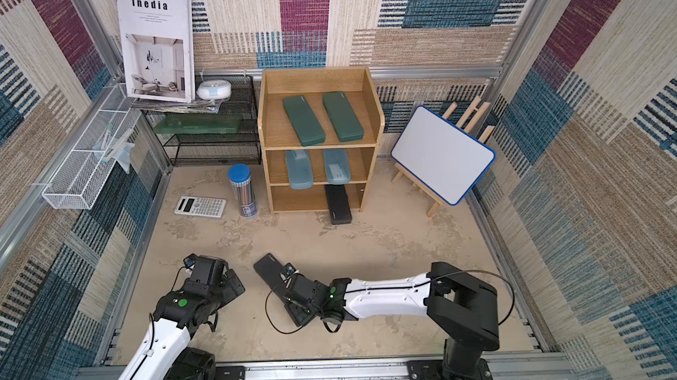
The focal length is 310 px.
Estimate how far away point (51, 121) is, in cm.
70.6
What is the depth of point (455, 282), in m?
0.484
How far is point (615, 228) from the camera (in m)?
0.645
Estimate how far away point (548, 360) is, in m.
0.811
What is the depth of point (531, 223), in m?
0.889
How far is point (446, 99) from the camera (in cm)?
106.7
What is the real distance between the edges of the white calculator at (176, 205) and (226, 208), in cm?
18.1
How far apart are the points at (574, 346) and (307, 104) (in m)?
0.936
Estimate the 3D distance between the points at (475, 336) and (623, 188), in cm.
49.4
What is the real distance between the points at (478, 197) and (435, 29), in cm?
62.9
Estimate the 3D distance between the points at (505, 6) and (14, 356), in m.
1.415
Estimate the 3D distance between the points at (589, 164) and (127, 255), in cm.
129.2
